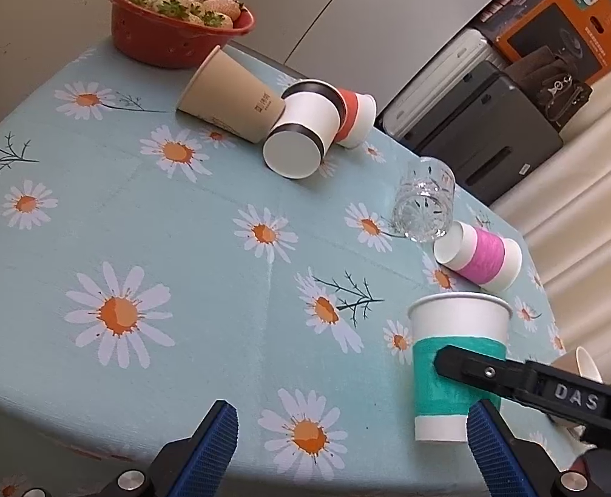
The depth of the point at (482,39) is 48.7 in.
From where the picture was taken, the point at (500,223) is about 26.1 in away.
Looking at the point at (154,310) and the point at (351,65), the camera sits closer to the point at (154,310).
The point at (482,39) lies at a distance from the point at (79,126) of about 59.6 in.
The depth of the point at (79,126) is 10.2 in.
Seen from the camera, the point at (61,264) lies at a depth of 7.5 in.
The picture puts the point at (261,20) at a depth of 55.0 in.
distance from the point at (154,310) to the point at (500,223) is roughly 25.9 in
